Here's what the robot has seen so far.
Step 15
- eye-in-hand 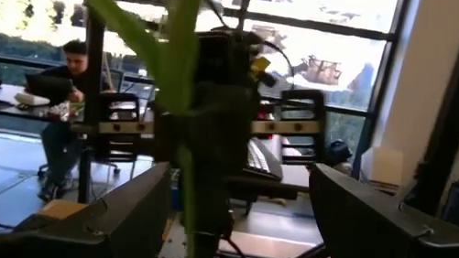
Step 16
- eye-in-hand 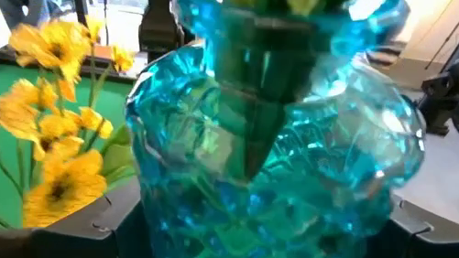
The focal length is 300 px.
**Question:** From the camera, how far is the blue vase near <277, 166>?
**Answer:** 0.06m

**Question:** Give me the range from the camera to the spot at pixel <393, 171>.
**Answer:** 0.06m

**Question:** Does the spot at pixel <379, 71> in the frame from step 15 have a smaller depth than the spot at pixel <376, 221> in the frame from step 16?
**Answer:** No

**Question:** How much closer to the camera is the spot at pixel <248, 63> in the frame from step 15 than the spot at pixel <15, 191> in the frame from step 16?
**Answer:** 0.18m

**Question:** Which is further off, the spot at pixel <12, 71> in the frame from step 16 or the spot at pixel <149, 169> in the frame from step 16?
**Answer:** The spot at pixel <12, 71> in the frame from step 16

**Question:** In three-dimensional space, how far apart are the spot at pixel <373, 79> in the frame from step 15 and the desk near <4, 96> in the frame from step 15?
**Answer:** 3.41m

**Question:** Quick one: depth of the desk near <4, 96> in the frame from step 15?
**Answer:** 1.93m

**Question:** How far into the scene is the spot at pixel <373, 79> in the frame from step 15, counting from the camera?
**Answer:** 3.31m

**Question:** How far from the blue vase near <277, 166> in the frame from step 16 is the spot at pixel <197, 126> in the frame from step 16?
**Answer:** 0.02m

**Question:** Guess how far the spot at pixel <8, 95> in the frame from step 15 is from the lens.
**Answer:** 1.97m

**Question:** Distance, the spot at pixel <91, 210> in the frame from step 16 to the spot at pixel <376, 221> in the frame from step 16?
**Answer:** 0.06m

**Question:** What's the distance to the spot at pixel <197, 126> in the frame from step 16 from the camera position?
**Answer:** 0.06m

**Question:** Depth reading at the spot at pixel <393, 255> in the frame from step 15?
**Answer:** 0.06m

